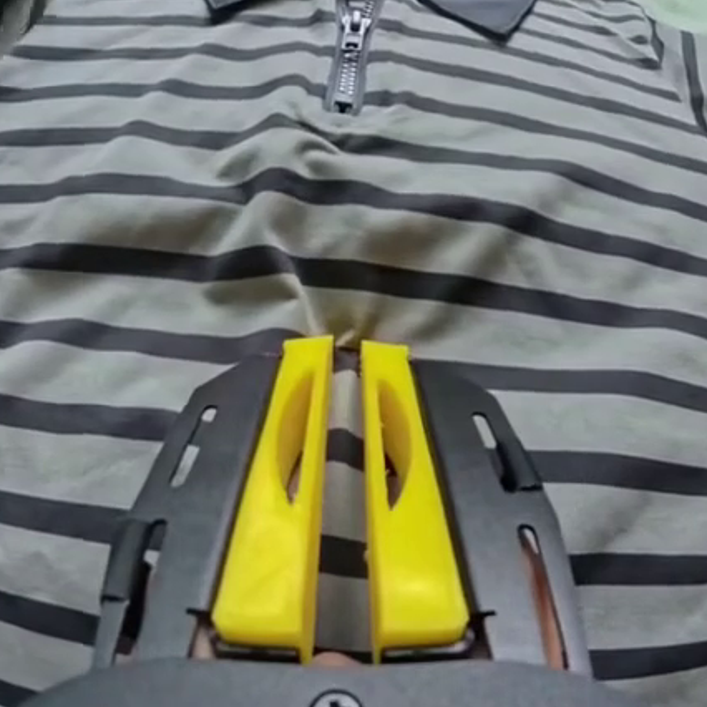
What's the extra depth of the spot at (x=249, y=118) beyond the spot at (x=85, y=571)?
around 66 mm
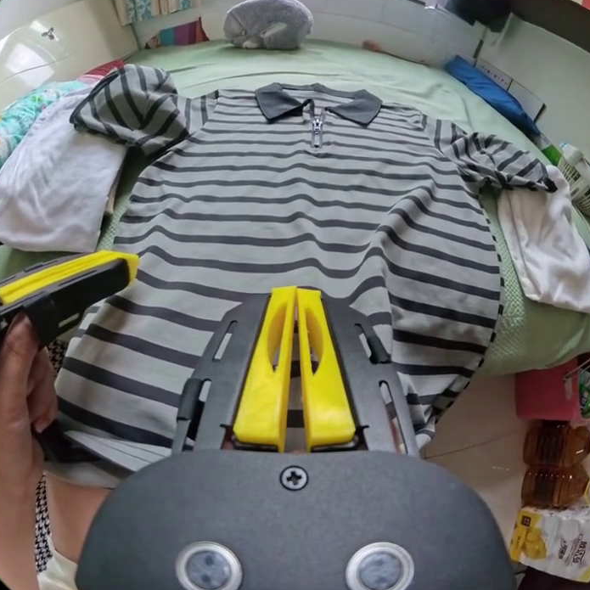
What's the extra depth of the spot at (x=398, y=160) beyond the spot at (x=120, y=333)?
around 121 mm
